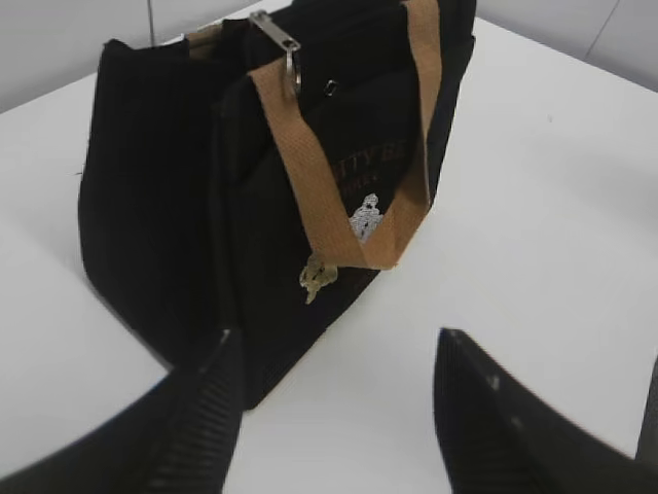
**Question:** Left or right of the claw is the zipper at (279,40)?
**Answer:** left

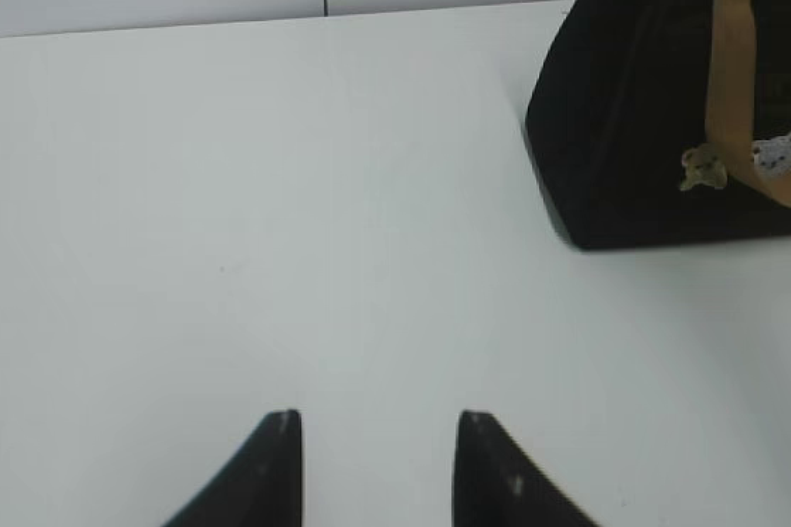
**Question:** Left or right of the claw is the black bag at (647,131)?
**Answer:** right

